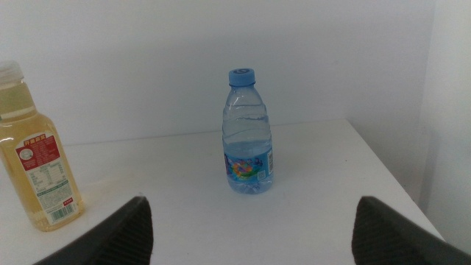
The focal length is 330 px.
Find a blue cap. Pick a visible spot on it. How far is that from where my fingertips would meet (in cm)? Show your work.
Where the fingertips would meet: at (253, 220), depth ≈ 11.9 cm
Blue cap: at (241, 78), depth ≈ 39.2 cm
Forward = object depth - fingertip depth = 39.2 - 11.9 = 27.3 cm
Right of the fingertips ≈ 0.1 cm
Down from the fingertips ≈ -9.5 cm
Straight-line distance = √(forward² + right² + down²) = √(27.3² + 0.1² + (-9.5)²) = 28.9 cm
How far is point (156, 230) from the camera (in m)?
0.403
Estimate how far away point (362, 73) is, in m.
0.612
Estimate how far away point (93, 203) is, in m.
0.475
